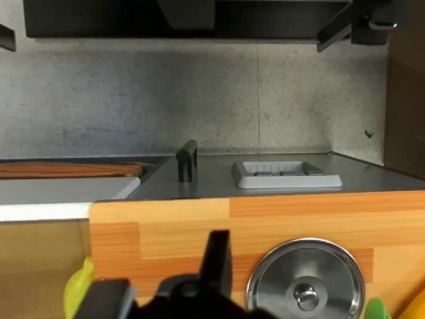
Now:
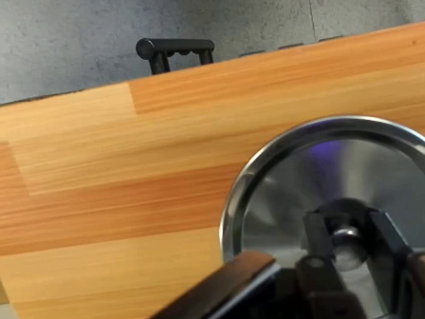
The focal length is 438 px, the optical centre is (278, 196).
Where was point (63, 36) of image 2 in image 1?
[36, 102]
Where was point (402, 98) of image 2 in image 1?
[377, 227]
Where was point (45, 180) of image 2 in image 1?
[156, 250]
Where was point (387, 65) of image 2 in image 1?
[371, 210]
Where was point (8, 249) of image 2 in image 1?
hidden
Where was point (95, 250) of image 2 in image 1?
hidden
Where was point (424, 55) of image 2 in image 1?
[390, 208]
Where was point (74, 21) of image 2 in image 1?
[50, 92]
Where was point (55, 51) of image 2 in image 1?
[24, 113]
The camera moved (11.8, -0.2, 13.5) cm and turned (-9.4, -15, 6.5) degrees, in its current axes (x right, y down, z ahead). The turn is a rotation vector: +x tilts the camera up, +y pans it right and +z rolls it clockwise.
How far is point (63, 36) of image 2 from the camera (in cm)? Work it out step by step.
Match in image 1: (36, 102)
Lens distortion: small
Corrected for the turn = (36, 102) rotated by (9.4, 15, -6.5) degrees = (151, 58)
Parallax in x = 151 - 63 = 88 px
Pixels from centre = 151 - 278 = -127 px
Depth = (focal length * move right - pixels from centre * move ahead) / parallax = (438 * 11.8 - (-127) * 13.5) / 88 = (5168.4 - (-1714.5)) / 88 = 6882.9 / 88 = 78.2 cm
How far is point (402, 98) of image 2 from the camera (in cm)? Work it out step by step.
Match in image 1: (377, 227)
Lens distortion: small
Corrected for the turn = (377, 227) rotated by (9.4, 15, -6.5) degrees = (508, 134)
Parallax in x = 508 - 402 = 106 px
Pixels from centre = 508 - 278 = 230 px
Depth = (focal length * move right - pixels from centre * move ahead) / parallax = (438 * 11.8 - 230 * 13.5) / 106 = (5168.4 - 3105) / 106 = 2063.4 / 106 = 19.5 cm
